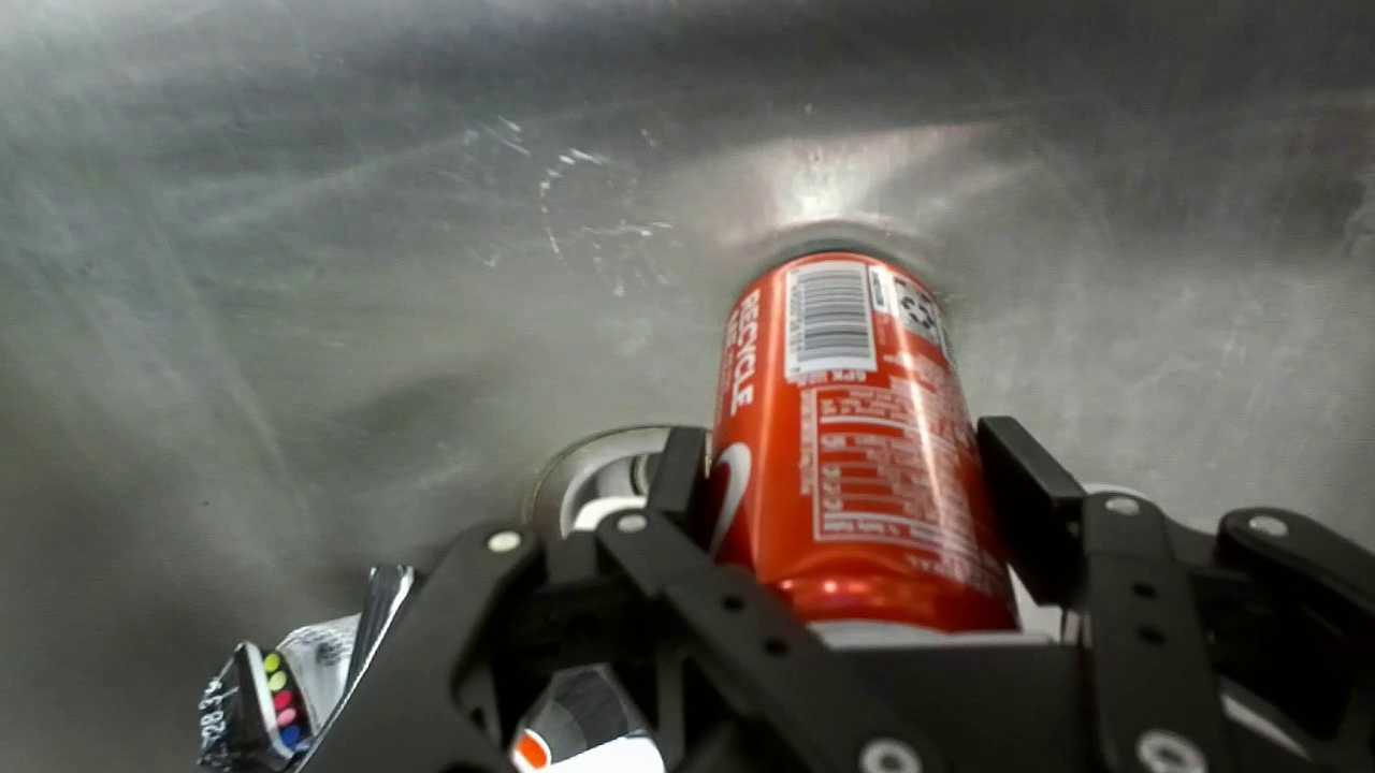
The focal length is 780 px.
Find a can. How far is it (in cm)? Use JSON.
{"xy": [852, 516], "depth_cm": 12.4}
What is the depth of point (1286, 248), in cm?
17.4
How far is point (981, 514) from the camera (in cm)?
13.5
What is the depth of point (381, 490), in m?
0.272
